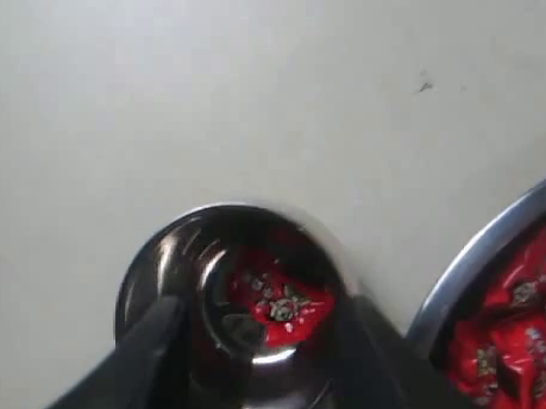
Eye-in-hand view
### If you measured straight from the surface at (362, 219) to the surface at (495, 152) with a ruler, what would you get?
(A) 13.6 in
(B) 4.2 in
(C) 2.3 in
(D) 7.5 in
C

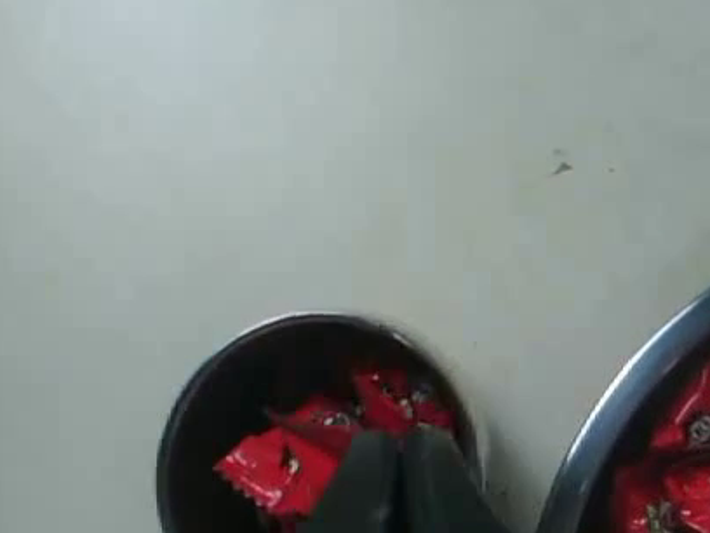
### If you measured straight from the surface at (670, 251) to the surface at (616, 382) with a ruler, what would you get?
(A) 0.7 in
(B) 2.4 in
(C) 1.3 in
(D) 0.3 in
B

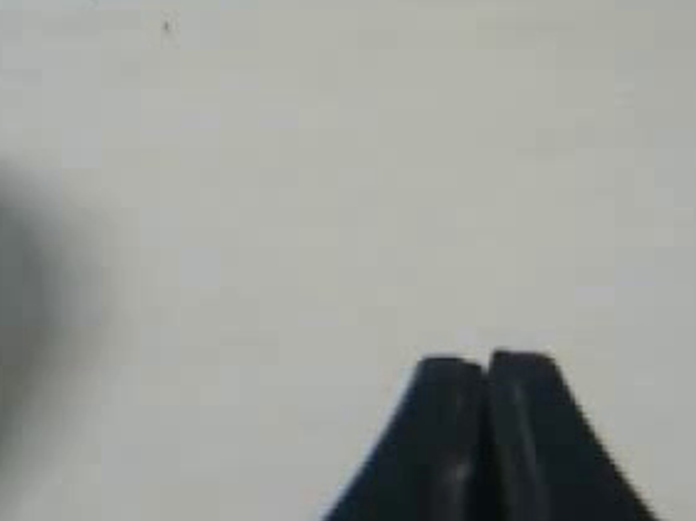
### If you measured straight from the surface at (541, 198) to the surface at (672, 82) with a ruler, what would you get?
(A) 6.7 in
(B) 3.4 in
B

